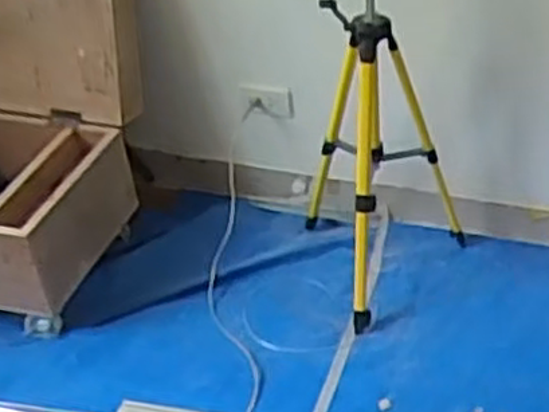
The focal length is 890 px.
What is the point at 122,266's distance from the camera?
2128 millimetres

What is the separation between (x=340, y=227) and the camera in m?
2.250

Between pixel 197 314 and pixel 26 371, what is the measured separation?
0.382 metres

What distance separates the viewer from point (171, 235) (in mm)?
2240

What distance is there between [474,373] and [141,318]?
746 millimetres

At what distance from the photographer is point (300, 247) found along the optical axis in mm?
2165

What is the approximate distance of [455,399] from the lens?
1793mm

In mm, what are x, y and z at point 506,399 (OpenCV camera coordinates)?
(472, 396, 1762)

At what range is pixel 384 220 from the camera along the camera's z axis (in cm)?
217.8

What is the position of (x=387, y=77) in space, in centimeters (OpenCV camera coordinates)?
(22.8, -26.0, 179.4)

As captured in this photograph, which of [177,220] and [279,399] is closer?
[279,399]

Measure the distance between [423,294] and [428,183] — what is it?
11.00 inches

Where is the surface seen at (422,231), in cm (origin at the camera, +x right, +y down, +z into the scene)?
(36.2, 6.3, 216.0)

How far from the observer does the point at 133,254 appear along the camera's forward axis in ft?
7.087

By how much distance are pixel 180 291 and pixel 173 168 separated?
40.0 cm

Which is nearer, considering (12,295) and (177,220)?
(12,295)

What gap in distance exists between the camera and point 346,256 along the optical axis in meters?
2.141

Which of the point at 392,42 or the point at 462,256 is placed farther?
the point at 462,256

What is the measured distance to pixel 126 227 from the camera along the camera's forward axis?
87.29 inches

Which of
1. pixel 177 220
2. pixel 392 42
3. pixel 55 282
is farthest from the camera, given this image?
pixel 177 220

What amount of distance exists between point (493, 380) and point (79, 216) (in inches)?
37.30

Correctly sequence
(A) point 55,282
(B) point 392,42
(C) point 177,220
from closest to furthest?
(B) point 392,42 → (A) point 55,282 → (C) point 177,220

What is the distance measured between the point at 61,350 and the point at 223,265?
0.425 meters
